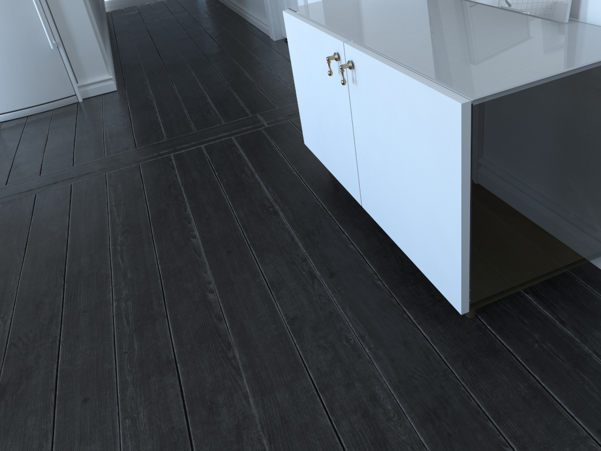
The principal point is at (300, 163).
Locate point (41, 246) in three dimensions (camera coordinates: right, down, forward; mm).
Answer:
(-1093, 351, 2186)

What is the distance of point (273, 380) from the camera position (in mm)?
1427

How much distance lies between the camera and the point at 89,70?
12.5 feet

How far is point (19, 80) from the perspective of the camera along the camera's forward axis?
357 centimetres

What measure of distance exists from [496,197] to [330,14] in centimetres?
527

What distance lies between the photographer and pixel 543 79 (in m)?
4.27

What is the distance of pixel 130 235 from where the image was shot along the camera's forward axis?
2162 millimetres

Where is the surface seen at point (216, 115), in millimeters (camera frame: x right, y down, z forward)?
(-515, -293, 3162)

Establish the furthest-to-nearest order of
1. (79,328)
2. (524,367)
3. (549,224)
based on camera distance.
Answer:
(549,224), (79,328), (524,367)

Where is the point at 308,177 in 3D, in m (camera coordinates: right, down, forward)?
(0.04, 0.06, 2.36)

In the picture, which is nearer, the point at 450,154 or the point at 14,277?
the point at 450,154

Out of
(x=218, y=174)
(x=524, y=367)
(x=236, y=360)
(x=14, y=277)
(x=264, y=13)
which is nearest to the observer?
(x=524, y=367)

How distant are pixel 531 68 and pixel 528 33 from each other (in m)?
0.90

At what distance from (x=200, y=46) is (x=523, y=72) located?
533 centimetres

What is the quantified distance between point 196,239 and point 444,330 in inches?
40.4

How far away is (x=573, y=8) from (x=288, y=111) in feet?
5.96

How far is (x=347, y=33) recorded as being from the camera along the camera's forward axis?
6022 mm

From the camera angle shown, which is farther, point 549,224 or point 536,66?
point 549,224

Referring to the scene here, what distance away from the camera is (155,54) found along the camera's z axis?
4652 mm

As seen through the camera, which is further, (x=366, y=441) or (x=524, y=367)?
(x=524, y=367)

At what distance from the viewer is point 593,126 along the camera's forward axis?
862 cm

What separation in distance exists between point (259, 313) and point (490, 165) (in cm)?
795

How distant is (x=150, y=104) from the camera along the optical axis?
11.5ft
